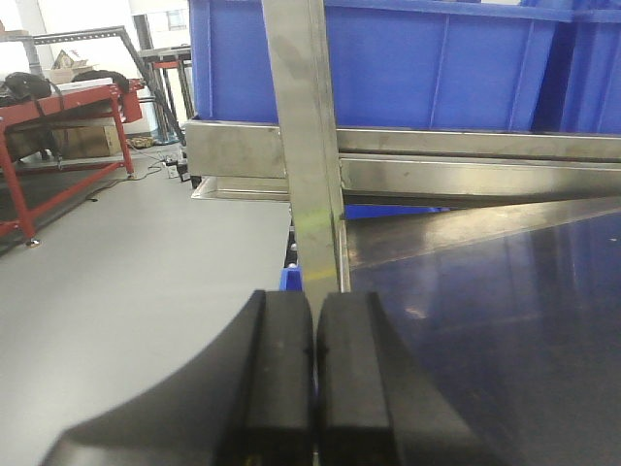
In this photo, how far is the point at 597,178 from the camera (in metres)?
0.61

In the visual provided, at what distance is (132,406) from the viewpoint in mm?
69

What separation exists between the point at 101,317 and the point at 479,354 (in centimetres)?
173.0

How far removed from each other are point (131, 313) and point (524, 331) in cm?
169.3

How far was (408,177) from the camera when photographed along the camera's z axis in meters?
0.62

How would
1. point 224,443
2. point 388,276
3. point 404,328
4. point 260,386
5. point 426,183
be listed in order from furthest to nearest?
point 426,183 → point 388,276 → point 404,328 → point 260,386 → point 224,443

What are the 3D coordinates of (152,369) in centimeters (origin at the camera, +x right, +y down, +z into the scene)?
(-45.5, 49.1, 150.0)

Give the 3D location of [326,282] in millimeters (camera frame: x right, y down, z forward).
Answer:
(34, 88, 591)

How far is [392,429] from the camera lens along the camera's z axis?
0.224 ft

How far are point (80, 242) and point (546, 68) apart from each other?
2.42 m

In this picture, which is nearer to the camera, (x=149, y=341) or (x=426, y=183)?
(x=426, y=183)

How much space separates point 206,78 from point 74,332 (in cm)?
143.9

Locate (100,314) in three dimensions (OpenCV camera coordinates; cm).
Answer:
(-75.4, 38.9, 183.1)

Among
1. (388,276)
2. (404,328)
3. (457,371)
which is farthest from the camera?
(388,276)

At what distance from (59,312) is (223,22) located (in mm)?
1661

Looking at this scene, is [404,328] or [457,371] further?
[404,328]

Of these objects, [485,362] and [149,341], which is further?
[149,341]

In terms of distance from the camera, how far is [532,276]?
441mm

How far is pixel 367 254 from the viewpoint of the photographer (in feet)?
1.75

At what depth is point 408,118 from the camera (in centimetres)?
63.5

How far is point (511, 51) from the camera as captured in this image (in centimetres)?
60.5

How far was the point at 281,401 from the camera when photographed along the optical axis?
0.08m

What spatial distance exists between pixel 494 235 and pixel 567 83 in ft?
0.92
